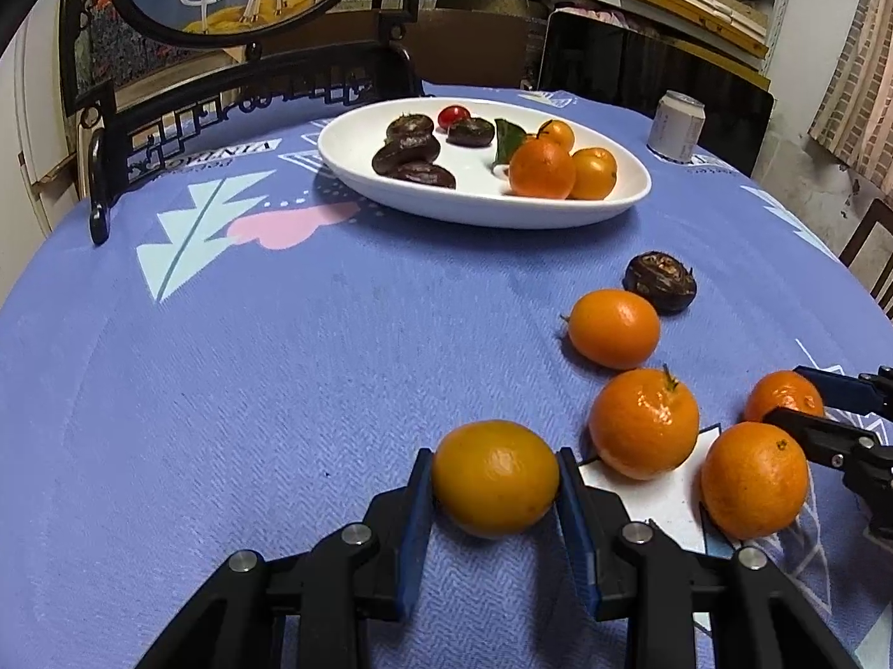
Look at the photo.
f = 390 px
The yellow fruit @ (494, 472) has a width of 3.6 centimetres.
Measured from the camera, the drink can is 38.6 centimetres away.
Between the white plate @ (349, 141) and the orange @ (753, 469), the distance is 33.3 centimetres.
